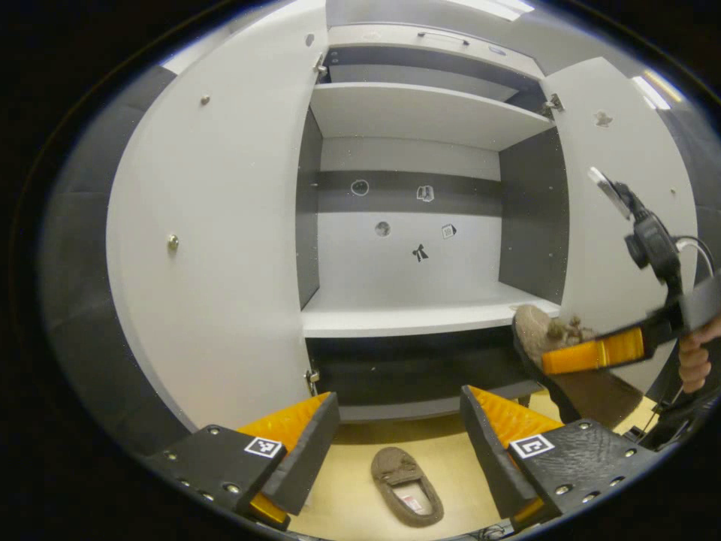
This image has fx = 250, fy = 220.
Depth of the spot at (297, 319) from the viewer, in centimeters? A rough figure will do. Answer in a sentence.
Seen from the camera, the spot at (297, 319) lies at a depth of 32 centimeters.

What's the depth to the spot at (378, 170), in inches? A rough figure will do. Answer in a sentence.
The range from the camera to the spot at (378, 170) is 20 inches.

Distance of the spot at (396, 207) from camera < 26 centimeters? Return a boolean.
False

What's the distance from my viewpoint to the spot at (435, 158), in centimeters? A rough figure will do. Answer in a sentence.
The range from the camera to the spot at (435, 158) is 51 centimeters.

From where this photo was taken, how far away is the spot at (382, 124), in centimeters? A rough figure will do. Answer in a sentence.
From the lens, the spot at (382, 124) is about 44 centimeters away.

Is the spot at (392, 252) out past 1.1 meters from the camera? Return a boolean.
False

